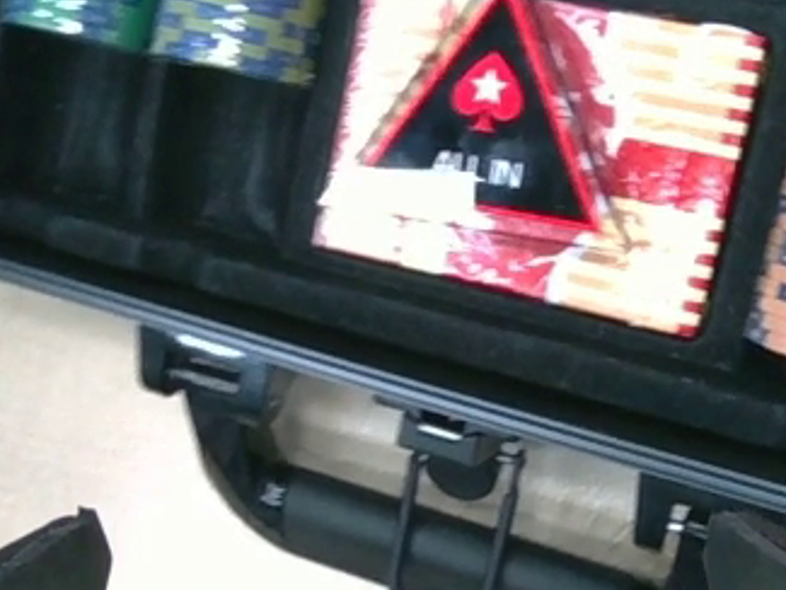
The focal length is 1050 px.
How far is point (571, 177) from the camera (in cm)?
22.4
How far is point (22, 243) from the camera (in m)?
0.265
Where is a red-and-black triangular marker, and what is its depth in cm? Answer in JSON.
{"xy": [484, 126], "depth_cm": 23.0}
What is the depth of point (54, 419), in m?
0.314
